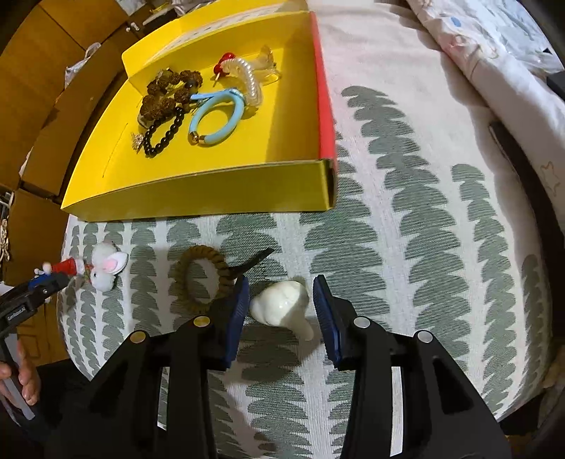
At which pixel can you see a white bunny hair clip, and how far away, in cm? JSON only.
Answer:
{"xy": [106, 267], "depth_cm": 17.8}

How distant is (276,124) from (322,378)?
0.667ft

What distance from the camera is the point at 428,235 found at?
0.126 meters

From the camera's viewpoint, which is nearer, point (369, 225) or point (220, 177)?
point (220, 177)

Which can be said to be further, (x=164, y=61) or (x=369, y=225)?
(x=164, y=61)

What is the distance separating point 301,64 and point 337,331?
26.2 centimetres

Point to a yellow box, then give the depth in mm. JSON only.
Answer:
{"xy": [198, 194], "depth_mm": 133}

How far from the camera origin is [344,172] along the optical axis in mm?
150

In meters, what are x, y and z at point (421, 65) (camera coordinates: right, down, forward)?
(0.174, -0.198, 0.169)

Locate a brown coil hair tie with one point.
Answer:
(201, 279)

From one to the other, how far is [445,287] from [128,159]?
1.202 feet

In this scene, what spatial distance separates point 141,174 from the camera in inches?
8.23

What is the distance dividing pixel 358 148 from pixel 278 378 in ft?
0.604

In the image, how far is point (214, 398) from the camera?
0.457 ft

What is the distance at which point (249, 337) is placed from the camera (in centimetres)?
14.5

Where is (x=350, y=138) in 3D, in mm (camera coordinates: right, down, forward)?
(57, -70, 158)

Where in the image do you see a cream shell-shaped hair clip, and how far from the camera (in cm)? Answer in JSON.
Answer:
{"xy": [281, 305], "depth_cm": 11.0}

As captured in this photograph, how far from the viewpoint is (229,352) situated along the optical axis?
0.068 meters

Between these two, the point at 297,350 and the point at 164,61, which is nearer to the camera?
the point at 297,350

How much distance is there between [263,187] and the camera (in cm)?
11.8

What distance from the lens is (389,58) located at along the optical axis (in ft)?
0.597
